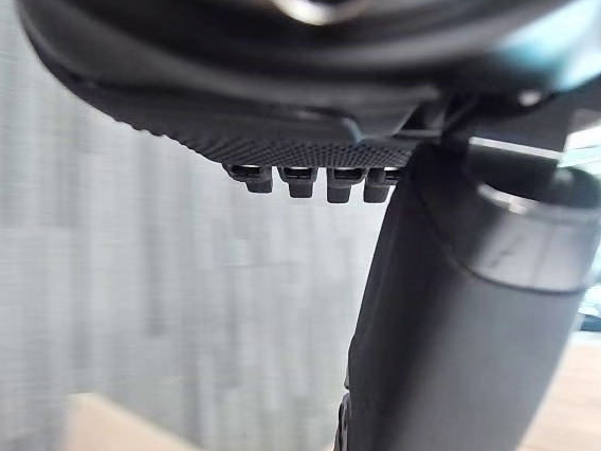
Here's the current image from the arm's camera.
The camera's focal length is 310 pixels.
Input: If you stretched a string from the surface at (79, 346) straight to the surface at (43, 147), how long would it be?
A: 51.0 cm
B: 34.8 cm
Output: B
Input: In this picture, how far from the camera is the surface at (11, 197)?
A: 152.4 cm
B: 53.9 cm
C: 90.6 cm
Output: B
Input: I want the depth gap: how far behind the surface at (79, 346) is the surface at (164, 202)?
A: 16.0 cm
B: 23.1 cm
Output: A
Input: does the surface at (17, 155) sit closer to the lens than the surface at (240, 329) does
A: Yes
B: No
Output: A
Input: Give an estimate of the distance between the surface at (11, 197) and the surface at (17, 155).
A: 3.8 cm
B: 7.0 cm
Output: B
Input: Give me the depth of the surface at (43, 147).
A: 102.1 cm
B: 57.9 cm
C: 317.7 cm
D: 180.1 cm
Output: B
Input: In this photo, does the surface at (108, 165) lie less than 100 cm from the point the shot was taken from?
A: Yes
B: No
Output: A
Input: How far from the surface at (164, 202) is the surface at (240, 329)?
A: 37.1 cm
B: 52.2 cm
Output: A
